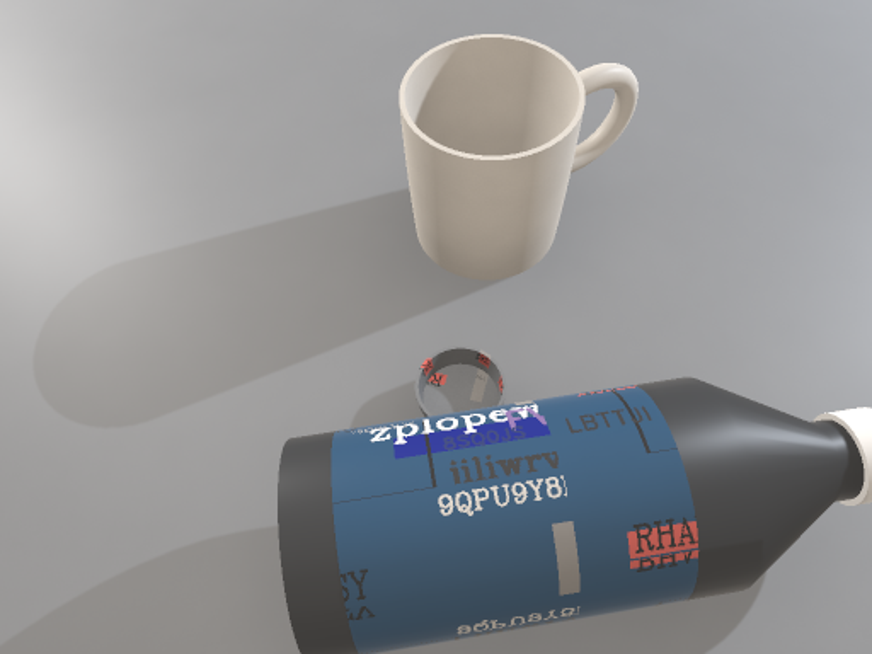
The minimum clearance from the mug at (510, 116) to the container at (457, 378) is 0.042 metres.
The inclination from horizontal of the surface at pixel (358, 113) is 0 degrees.
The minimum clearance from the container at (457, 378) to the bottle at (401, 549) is 0.009 metres.
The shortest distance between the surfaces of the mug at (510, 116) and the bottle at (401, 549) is 0.077 metres.
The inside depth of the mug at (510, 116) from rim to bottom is 0.072 metres.
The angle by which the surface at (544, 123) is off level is 89 degrees.
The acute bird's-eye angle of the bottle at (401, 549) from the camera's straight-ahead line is 85 degrees.
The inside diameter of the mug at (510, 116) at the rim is 0.066 metres.
